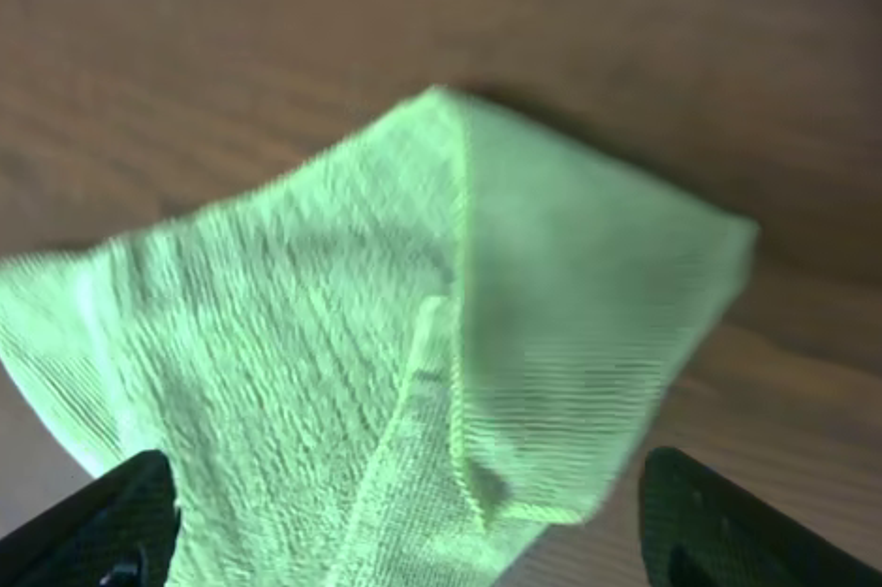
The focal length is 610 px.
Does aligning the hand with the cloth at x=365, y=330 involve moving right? no
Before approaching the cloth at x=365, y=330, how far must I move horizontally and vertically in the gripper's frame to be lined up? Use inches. left: 0.5, down: 1.4
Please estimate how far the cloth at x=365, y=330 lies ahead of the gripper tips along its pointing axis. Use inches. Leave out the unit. 4.5
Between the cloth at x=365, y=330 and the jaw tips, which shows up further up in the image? the cloth at x=365, y=330
